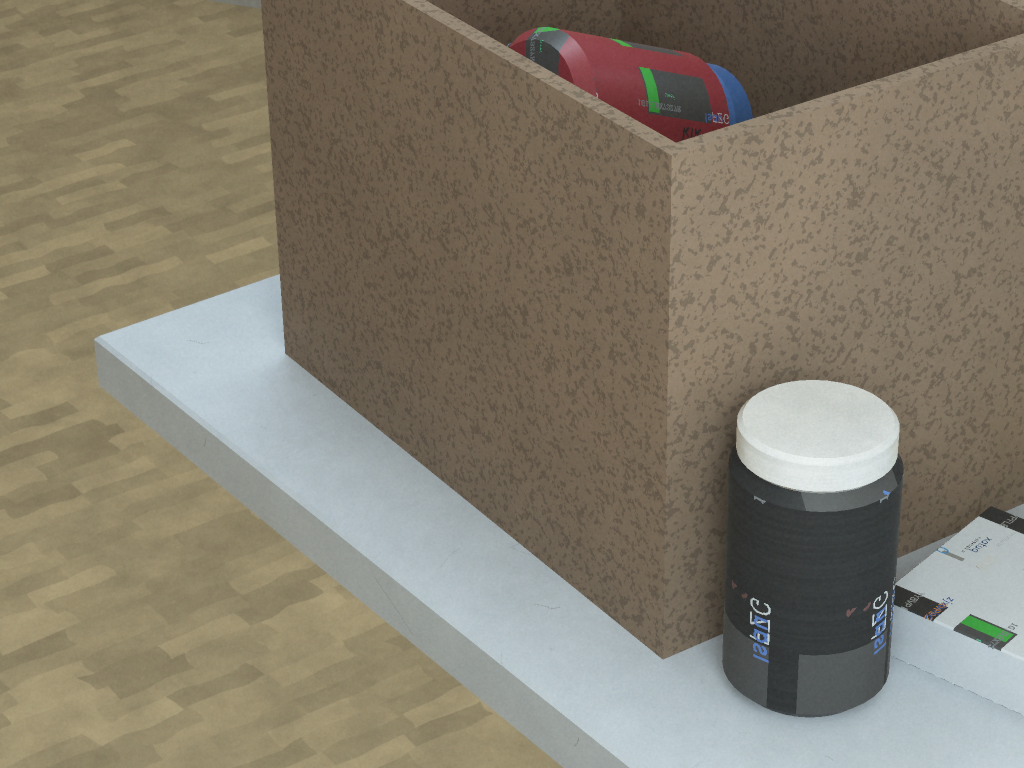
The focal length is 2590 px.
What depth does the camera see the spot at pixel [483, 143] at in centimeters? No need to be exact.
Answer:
About 102 centimeters
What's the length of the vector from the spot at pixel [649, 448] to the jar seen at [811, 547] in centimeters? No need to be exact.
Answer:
About 8 centimeters
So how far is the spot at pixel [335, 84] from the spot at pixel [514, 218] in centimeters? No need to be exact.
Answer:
About 14 centimeters
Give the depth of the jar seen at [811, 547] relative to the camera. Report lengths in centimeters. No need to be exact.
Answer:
About 94 centimeters
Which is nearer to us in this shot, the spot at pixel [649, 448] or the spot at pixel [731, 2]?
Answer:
The spot at pixel [649, 448]
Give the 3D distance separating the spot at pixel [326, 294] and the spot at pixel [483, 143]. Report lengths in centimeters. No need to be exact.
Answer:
About 18 centimeters
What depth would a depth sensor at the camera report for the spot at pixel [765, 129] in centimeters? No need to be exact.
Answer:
About 93 centimeters
